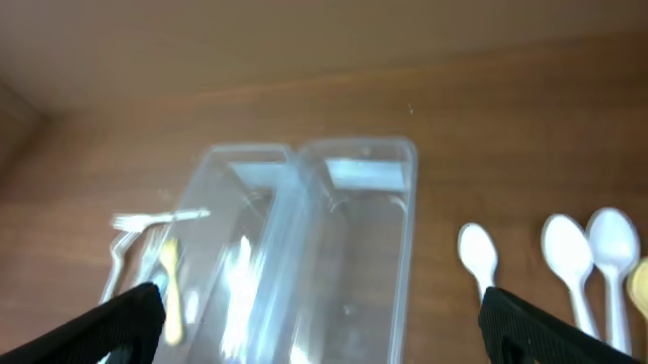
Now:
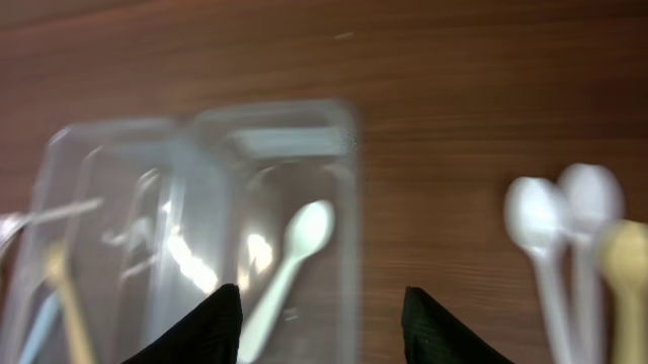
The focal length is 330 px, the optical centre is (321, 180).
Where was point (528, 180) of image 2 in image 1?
[561, 217]
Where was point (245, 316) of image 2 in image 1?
[313, 307]
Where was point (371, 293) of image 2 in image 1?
[419, 300]
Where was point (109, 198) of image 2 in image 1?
[218, 212]
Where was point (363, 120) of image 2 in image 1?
[422, 169]
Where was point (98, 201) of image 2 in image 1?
[211, 213]
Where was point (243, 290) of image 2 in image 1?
[313, 287]
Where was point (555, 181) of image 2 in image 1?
[584, 223]
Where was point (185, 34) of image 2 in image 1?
[293, 106]
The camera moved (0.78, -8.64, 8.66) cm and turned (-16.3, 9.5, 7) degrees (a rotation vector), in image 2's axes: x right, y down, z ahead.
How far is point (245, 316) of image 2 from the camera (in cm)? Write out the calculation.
In image 1: (313, 307)
Lens distortion: small
With the camera's turn undone = (313, 307) rotated by (16.3, -9.5, -7) degrees = (269, 212)
Shift in y = 212 - 316 = -104 px
Pixels from centre = 212 - 180 = 32 px
Depth = (focal length × move down - pixels from centre × move ahead) / shift = (330 × (-8.64) - 32 × 8.66) / (-104) = (-2851.2 - 277.12) / (-104) = -3128.32 / (-104) = 30.1 cm
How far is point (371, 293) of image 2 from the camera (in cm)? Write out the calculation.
In image 1: (419, 300)
Lens distortion: small
With the camera's turn undone = (419, 300) rotated by (16.3, -9.5, -7) degrees = (365, 191)
Shift in y = 191 - 293 = -102 px
Pixels from centre = 191 - 180 = 11 px
Depth = (focal length × move down - pixels from centre × move ahead) / shift = (330 × (-8.64) - 11 × 8.66) / (-102) = (-2851.2 - 95.26) / (-102) = -2946.46 / (-102) = 28.9 cm
